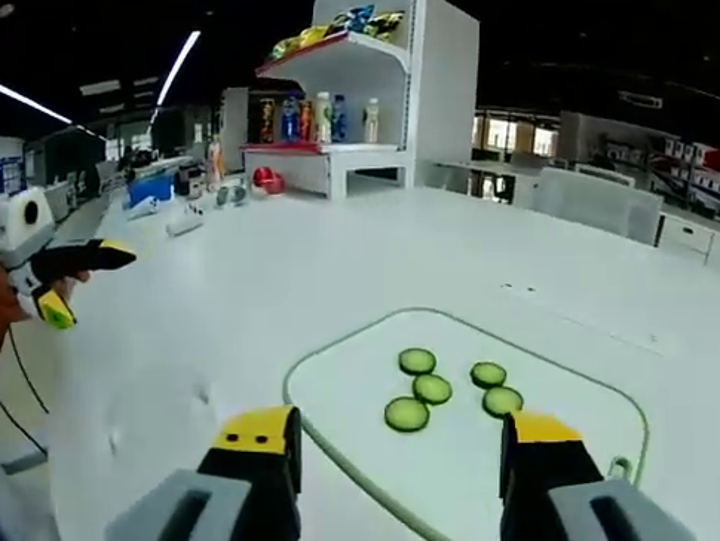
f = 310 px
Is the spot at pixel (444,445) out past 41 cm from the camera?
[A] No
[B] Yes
[A]
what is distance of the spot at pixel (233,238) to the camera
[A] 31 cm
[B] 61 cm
[B]
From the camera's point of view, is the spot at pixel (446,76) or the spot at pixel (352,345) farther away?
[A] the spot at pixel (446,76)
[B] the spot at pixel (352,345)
[A]
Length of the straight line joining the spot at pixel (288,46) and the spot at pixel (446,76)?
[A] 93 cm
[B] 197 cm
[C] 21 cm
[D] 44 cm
[B]
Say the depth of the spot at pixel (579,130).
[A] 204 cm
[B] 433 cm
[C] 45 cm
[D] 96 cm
[B]
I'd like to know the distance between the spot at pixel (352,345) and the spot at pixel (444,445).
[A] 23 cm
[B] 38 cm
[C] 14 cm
[C]
